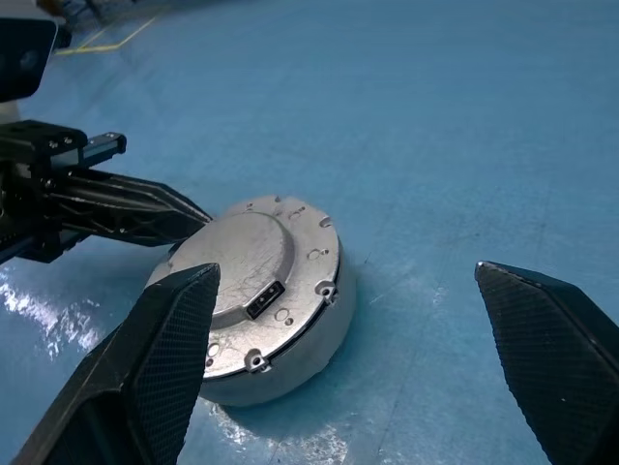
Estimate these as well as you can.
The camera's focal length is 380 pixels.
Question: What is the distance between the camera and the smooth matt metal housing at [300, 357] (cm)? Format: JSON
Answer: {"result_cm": 14.0}

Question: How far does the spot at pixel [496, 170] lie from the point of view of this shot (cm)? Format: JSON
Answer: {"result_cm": 20.8}

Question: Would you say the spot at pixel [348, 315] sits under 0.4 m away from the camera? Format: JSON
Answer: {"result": true}

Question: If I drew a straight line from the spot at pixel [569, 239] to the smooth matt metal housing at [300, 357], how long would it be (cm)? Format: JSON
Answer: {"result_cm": 13.1}

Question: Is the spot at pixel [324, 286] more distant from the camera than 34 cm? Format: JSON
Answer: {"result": false}

